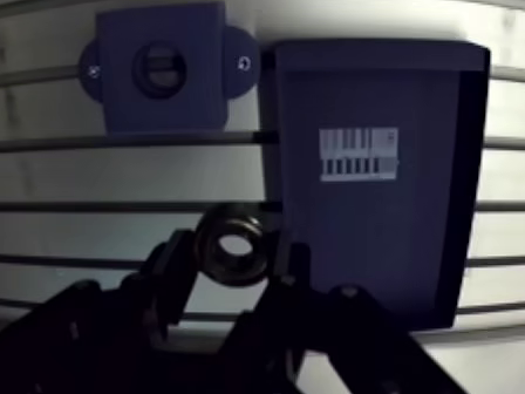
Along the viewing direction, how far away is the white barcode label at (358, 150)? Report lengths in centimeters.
29 cm

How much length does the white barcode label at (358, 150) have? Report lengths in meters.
0.05 m

